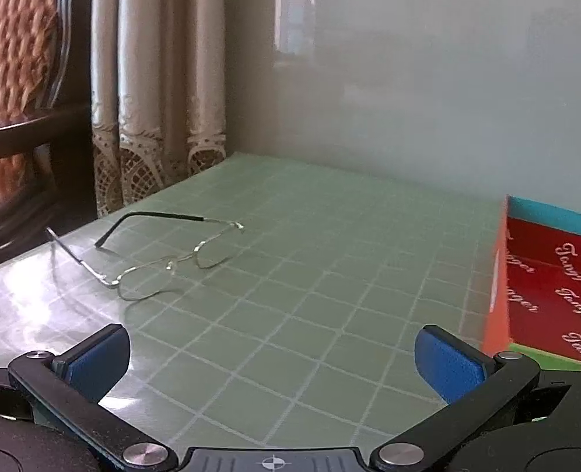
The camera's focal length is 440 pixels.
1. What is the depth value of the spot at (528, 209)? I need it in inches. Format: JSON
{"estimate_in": 14.2}
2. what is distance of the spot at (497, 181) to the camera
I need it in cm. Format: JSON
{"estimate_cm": 53.4}
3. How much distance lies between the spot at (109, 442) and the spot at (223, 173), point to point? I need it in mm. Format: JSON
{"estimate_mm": 508}
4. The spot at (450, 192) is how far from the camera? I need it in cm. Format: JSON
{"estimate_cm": 53.3}
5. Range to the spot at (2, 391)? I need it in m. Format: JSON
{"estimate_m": 0.077}
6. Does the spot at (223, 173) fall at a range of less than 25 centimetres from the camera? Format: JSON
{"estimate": false}
